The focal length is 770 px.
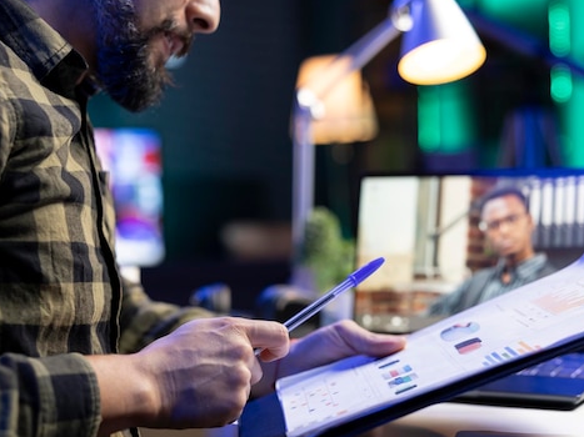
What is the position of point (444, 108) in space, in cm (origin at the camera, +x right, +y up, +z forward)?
(78, 57, 397)

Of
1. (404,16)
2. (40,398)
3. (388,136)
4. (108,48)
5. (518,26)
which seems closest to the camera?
(40,398)

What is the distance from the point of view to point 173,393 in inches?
22.8

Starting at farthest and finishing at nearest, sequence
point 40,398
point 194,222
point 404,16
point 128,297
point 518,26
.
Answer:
point 194,222
point 518,26
point 404,16
point 128,297
point 40,398

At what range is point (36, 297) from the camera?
636 millimetres

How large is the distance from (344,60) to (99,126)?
3.11 m

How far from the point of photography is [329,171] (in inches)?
187

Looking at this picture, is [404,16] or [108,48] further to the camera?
[404,16]

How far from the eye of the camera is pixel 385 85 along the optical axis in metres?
4.19

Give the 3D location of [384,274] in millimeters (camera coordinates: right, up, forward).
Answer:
(126, -76, 1054)

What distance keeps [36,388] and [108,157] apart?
13.0ft

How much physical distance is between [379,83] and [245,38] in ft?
3.65

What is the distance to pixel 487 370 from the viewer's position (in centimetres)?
59

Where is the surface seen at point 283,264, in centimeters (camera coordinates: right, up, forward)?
(-5, -25, 424)

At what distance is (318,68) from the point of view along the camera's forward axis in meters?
3.03

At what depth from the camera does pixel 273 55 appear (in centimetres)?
498

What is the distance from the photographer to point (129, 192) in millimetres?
4419

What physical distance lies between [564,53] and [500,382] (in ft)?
8.89

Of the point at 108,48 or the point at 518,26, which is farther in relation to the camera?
the point at 518,26

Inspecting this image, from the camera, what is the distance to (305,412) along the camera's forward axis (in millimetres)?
679

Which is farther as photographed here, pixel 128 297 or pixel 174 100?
pixel 174 100

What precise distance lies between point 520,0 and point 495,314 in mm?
3112

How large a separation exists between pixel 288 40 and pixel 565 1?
210 cm
